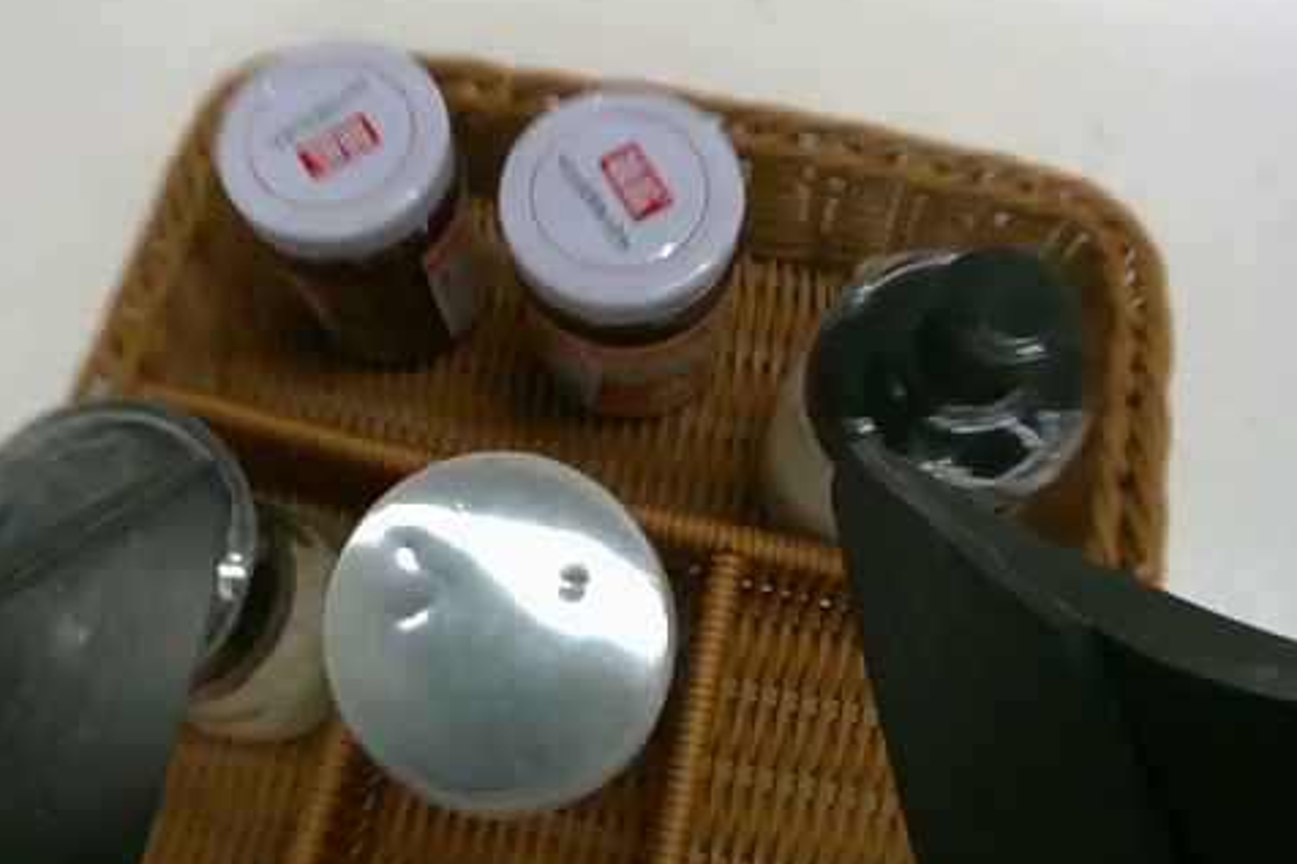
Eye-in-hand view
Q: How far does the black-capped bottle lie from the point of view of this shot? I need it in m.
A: 0.212 m
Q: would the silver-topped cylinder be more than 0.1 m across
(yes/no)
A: no
